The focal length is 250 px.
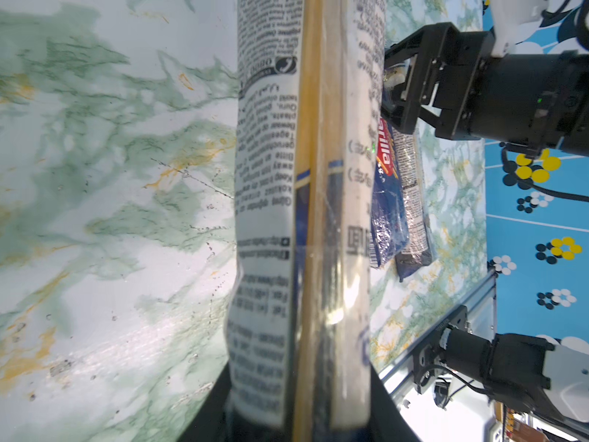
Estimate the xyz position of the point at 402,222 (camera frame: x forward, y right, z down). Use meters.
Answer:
(0.288, 0.126, 0.000)

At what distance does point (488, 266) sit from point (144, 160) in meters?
0.787

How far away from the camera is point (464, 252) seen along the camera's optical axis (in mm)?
519

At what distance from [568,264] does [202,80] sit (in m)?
0.786

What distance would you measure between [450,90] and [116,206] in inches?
9.30

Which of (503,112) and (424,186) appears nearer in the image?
(503,112)

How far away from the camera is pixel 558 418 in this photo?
0.986ft

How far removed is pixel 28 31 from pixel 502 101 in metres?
0.289

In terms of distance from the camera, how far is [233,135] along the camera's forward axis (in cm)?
19.6

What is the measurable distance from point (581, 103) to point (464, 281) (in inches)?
18.00

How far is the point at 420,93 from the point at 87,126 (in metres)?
0.212

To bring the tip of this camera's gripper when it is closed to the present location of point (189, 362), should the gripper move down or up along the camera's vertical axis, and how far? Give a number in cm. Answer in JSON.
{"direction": "down", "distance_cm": 5.2}

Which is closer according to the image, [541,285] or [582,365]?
[582,365]

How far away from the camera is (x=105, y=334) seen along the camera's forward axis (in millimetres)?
157

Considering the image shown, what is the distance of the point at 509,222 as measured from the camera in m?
0.601

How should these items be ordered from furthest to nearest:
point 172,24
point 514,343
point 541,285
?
point 541,285 > point 514,343 > point 172,24

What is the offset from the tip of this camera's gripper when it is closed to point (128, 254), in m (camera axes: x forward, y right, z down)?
(0.063, -0.106, -0.025)

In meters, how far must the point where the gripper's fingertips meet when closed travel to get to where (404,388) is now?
0.375

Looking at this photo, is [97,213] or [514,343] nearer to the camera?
[97,213]

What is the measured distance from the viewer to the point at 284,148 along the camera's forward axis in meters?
0.063

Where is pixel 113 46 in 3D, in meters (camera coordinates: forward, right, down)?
(0.146, -0.111, -0.100)

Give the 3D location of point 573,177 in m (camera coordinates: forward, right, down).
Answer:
(0.508, 0.587, -0.085)

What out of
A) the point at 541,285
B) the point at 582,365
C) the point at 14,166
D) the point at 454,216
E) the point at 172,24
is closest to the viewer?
the point at 14,166

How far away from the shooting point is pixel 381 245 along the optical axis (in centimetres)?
27.3

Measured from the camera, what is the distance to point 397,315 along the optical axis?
366 mm

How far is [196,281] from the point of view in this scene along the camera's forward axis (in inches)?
7.38

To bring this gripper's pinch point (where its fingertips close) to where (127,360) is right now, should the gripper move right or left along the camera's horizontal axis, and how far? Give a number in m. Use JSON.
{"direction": "left", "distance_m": 0.107}
